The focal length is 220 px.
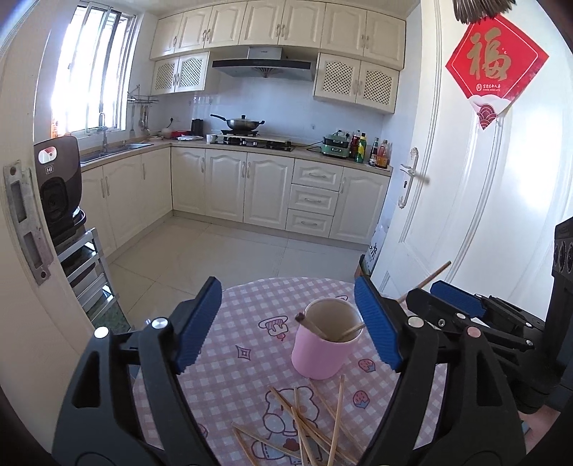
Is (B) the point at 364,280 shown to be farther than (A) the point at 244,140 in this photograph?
No

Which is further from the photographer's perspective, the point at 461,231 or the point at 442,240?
the point at 442,240

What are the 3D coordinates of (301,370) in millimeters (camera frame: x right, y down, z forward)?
(18, 216, 266)

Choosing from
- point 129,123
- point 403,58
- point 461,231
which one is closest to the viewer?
point 461,231

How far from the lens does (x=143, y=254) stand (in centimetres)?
147.4

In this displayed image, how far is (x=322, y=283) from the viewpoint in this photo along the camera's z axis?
1.557ft

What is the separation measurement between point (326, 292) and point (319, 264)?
4.278 feet

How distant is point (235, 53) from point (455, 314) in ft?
7.949

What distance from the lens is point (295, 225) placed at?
1.994 metres

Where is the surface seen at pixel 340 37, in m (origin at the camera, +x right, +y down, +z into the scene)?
(0.440, -1.570, 1.372)

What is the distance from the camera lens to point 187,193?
2.013 metres

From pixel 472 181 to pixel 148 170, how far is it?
2073mm

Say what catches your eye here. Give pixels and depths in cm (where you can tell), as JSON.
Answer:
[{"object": "white door", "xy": [484, 179]}, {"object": "brown rice cooker", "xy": [57, 186]}, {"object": "strike plate", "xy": [25, 222]}, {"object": "pink cup", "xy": [315, 358], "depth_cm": 23.9}, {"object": "pink checked cloth", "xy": [247, 308], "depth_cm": 38.2}]

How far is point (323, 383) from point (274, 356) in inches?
3.41

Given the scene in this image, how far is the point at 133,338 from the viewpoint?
0.063m

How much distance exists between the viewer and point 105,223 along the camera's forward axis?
1.173m

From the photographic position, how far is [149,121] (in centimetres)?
199.3

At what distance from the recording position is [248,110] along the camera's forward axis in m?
2.113
